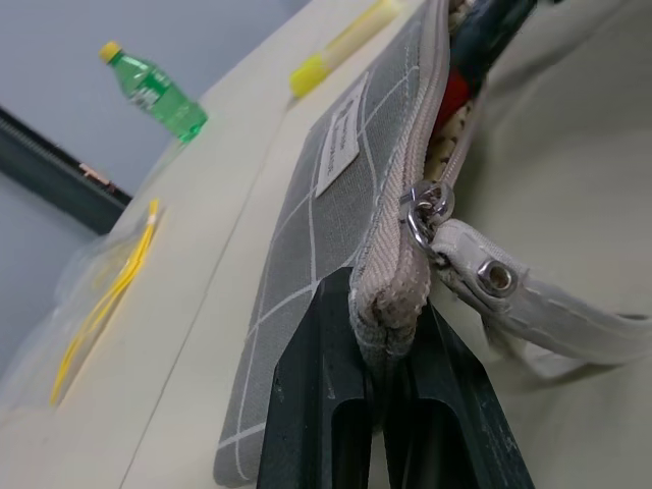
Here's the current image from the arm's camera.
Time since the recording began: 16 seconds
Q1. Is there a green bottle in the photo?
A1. Yes, there is.

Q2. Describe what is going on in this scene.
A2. A black gripper is pinching the end of a grey pouch with a white grid pattern, which is unzipped and has things inside. Around it are a green bottle with a yellow cap, a yellow-capped tube and a clear plastic bag with something yellow in it.

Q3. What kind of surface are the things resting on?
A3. They are on a pale, off-white tabletop.

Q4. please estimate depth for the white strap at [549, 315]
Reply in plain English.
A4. Somewhere near 6.6 cm.

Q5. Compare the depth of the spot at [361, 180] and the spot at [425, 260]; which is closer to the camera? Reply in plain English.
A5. It's the spot at [425, 260].

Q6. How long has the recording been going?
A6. 16 seconds

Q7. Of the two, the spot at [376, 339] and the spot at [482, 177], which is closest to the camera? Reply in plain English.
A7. That would be the spot at [376, 339].

